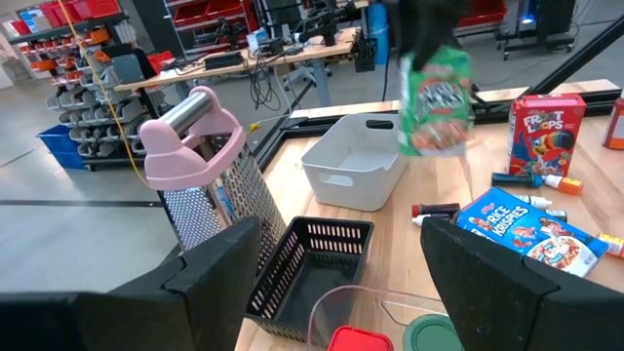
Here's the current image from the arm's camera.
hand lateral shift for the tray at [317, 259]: Left 7 mm
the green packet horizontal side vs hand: Right
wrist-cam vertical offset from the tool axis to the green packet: Up 1 mm
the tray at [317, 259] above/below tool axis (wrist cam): Down 196 mm
